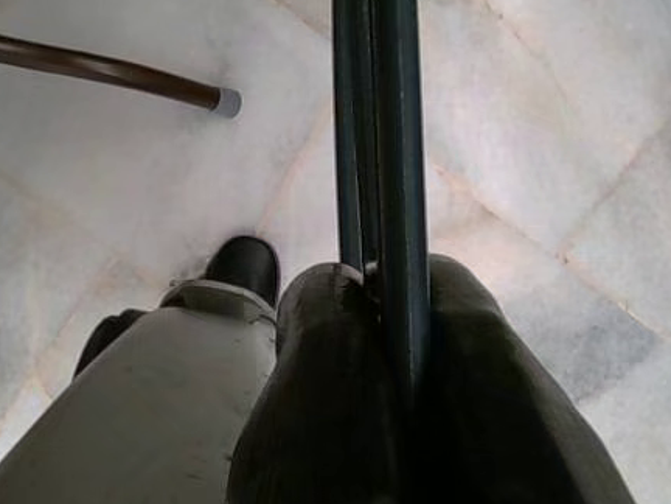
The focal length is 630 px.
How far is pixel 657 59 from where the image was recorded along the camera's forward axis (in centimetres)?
62.5

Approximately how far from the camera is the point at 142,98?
0.57 metres

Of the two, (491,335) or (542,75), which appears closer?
(491,335)

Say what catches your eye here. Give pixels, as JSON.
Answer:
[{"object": "hanger", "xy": [376, 75]}]

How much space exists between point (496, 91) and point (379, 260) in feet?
1.89

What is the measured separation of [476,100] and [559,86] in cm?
8.1

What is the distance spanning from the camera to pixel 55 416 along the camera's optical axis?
126mm

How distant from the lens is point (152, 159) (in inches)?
22.94

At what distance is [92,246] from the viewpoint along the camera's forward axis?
586 millimetres

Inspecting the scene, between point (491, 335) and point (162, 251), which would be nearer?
point (491, 335)

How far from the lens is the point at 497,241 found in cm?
62.3

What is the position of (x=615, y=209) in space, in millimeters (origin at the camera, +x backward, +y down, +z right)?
(-634, -41, 270)

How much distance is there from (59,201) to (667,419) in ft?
2.10

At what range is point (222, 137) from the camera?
0.59m

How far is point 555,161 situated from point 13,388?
0.57 metres

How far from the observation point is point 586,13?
61.2 centimetres

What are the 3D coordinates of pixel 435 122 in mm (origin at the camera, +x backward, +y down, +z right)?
(-605, -122, 93)
